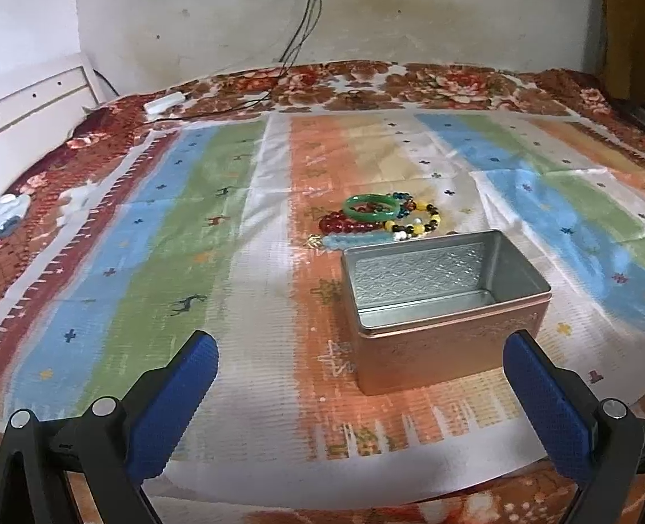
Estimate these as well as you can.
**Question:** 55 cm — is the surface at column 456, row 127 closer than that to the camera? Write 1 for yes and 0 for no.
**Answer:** 0

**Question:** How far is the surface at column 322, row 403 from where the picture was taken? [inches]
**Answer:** 9.3 in

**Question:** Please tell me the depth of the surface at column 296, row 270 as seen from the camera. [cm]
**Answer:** 36.8 cm

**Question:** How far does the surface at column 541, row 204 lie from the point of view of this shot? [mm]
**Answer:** 449 mm

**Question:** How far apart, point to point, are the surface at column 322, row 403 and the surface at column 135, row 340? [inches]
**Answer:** 7.3 in

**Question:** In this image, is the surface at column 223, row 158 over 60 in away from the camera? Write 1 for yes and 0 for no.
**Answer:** 0

